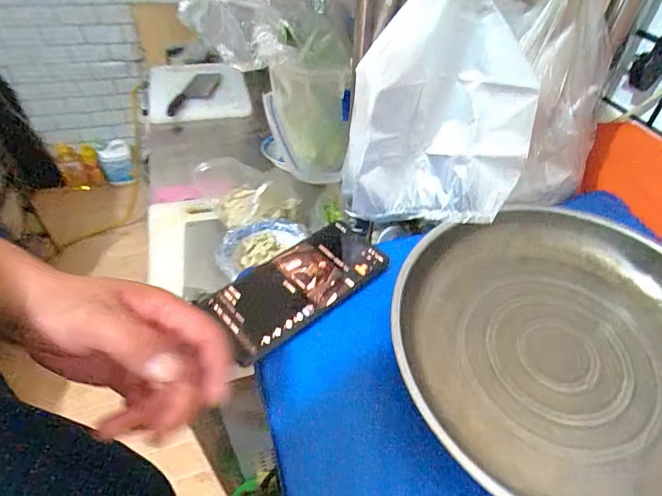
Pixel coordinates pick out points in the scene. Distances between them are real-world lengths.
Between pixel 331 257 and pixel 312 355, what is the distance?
0.335ft

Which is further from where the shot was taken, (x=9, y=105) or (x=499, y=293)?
(x=9, y=105)

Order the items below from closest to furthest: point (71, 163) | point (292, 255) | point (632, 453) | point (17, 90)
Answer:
point (632, 453) → point (292, 255) → point (17, 90) → point (71, 163)

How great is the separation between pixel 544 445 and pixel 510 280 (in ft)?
0.470

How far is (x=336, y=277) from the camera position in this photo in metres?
0.376

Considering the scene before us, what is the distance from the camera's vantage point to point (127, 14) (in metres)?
1.793

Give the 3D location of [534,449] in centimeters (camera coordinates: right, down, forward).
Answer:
(14.3, 14.2, 28.2)

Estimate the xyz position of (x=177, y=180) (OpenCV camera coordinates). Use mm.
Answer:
(-422, -187, 1186)

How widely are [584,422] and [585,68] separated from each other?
315 millimetres

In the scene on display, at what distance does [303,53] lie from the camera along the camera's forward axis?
1.330 feet

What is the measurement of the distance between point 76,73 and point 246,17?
1935 mm

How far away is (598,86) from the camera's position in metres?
0.388

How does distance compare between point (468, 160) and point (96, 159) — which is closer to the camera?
point (468, 160)

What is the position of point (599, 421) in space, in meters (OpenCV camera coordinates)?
(0.201, 0.129, 0.296)

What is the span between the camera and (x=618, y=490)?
0.261 meters

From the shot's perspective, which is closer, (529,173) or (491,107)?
(491,107)

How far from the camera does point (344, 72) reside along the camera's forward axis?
0.415 metres

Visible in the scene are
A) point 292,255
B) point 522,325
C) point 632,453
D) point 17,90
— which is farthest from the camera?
point 17,90

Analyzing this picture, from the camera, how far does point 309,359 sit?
12.73 inches

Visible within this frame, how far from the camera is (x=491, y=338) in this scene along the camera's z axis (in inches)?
13.57

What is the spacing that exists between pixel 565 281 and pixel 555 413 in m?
0.130

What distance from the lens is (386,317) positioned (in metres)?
0.334

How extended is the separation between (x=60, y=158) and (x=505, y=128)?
2.371 m
